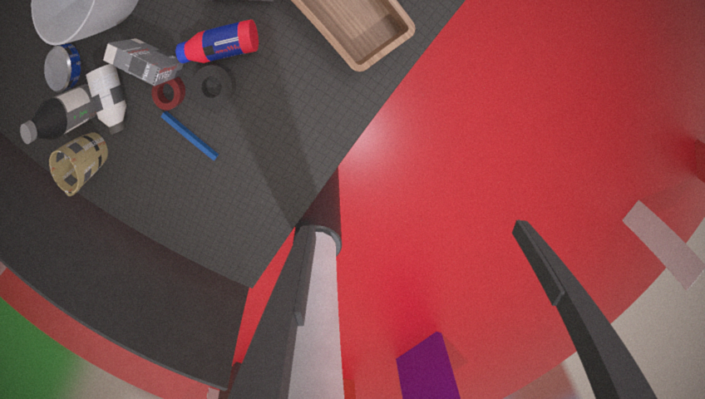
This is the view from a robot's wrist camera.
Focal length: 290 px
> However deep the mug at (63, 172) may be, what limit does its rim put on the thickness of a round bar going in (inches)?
3
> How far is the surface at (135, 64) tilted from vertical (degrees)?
90
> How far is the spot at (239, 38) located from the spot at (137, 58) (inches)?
6
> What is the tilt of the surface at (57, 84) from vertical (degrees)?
90
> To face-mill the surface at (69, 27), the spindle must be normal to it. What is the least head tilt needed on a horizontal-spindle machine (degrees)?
7
